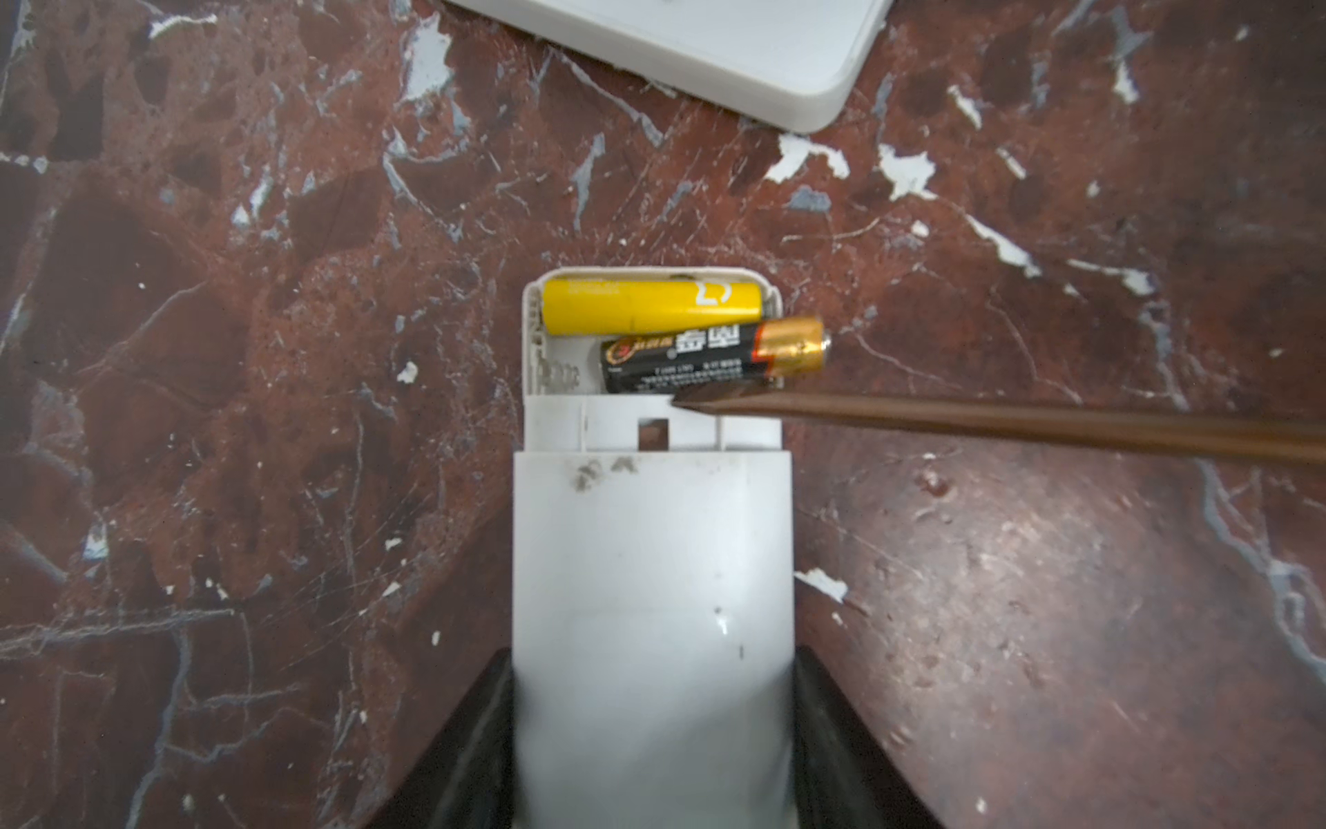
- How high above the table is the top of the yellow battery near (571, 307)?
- 0.8 in
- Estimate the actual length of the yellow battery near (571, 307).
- 1.7 in
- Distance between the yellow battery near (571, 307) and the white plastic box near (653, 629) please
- 2.3 in
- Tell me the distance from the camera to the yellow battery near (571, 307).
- 3.7 in
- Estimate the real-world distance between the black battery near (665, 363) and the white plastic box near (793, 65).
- 2.2 in
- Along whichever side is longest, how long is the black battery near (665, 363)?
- 1.2 in
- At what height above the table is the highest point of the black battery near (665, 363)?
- 0.7 in
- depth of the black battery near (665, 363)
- 3.6 in
